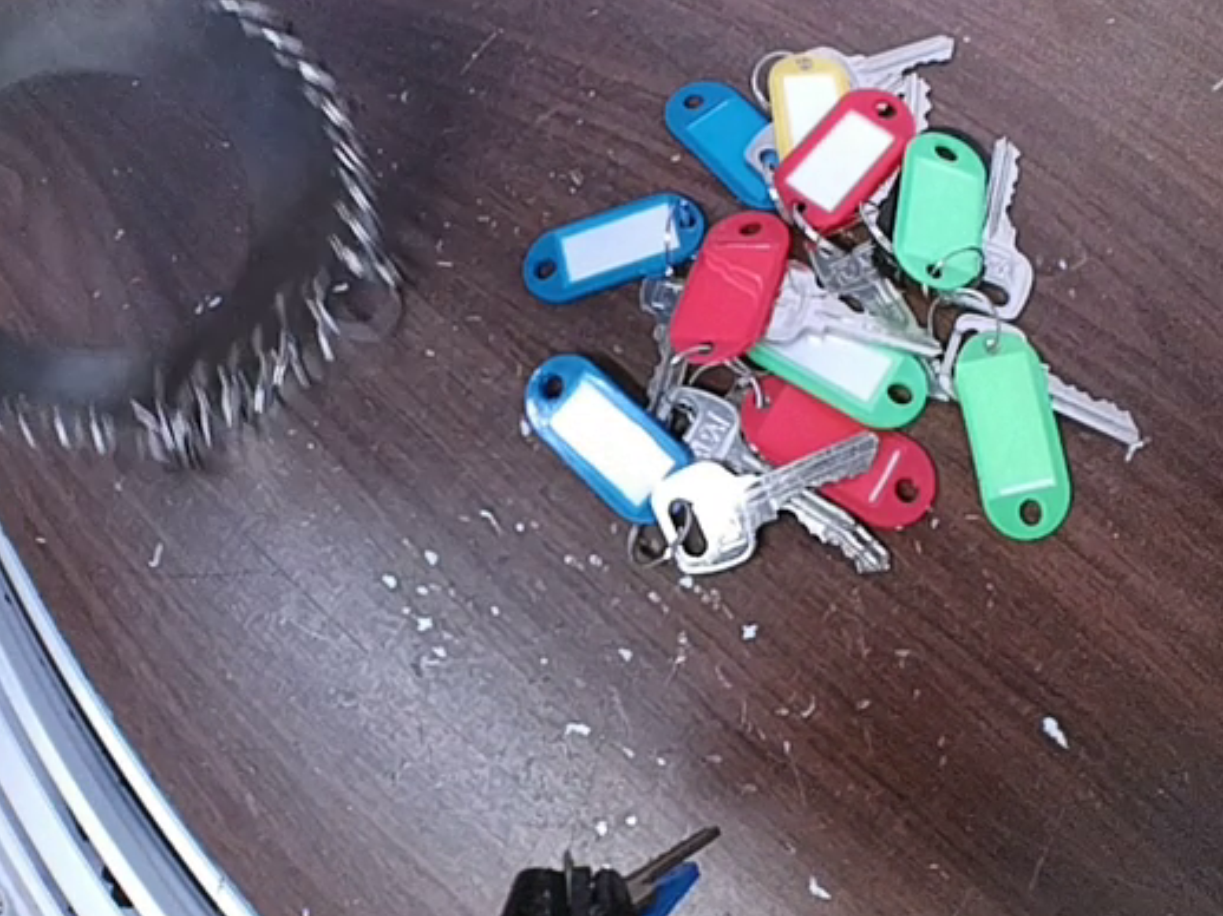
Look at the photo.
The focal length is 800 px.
<question>What is the length of the blue tag seen at <624, 244> at its widest or tallest, whichever is longer? I need it in cm. Round it. Leave out the unit.</question>
<answer>5</answer>
